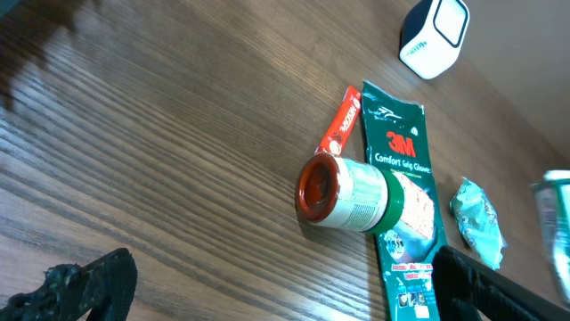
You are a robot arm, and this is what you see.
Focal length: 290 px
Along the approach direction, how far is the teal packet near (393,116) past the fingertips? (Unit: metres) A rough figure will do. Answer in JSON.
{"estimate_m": 0.32}
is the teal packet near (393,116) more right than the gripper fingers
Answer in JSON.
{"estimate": true}
